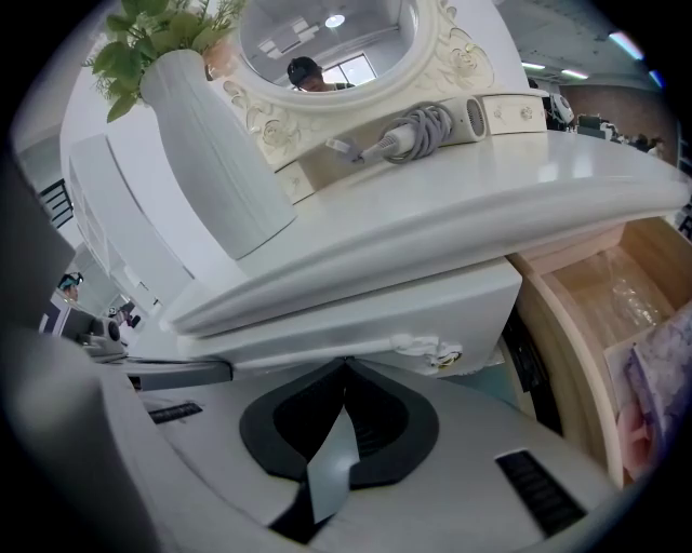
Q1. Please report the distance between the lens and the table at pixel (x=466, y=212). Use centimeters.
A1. 5.2 cm.

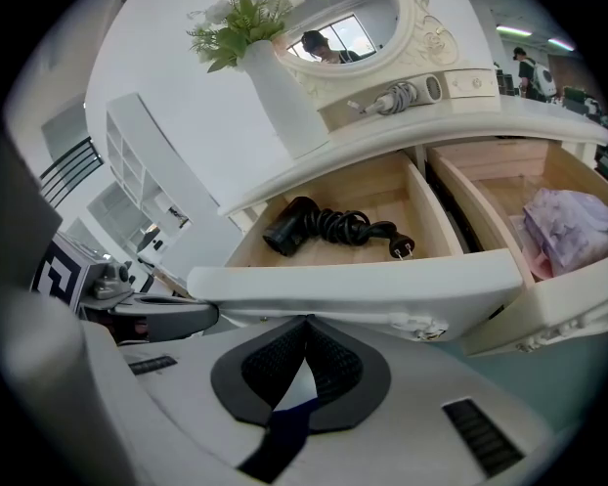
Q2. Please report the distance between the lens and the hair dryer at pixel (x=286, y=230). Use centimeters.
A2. 26.0 cm.

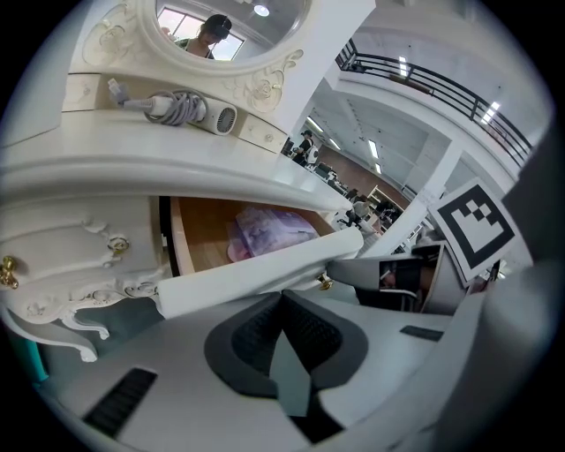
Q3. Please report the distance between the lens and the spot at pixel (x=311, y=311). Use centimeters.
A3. 7.6 cm.

